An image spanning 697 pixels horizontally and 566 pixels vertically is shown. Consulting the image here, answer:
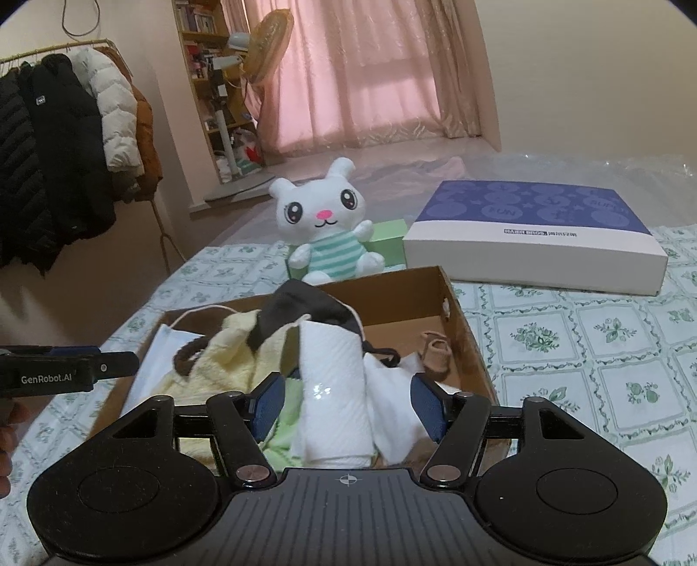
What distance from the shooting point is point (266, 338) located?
28.5 centimetres

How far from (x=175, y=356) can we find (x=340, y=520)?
30.8cm

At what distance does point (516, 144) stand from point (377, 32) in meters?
1.158

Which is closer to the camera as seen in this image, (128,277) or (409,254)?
(409,254)

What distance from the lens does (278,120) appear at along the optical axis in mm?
1847

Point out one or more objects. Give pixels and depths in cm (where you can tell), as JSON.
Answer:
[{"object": "rack", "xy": [55, 48]}, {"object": "brown cardboard box", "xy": [466, 330], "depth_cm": 23.8}, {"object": "pale yellow towel", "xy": [230, 370], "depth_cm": 26.1}, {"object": "brown hair scrunchie", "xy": [187, 357]}, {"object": "flat purple-and-white box", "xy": [536, 235], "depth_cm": 34.2}, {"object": "dark grey cloth", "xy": [304, 304], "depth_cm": 29.0}]

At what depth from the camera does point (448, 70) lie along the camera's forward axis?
1.381 meters

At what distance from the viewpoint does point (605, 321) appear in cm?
27.3

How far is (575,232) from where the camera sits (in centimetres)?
32.6

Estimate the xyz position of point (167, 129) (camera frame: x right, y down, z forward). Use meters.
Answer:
(-0.893, -0.851, 1.275)

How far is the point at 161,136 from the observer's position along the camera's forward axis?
1294 millimetres

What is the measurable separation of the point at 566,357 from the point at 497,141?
111.3 centimetres

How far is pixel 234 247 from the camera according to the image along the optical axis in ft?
2.224

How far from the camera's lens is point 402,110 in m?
1.652

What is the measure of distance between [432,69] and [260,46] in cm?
92.3

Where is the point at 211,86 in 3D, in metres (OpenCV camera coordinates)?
(-0.658, -1.046, 1.238)

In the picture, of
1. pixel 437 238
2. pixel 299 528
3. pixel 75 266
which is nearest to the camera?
pixel 299 528

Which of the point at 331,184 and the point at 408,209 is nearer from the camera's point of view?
the point at 331,184
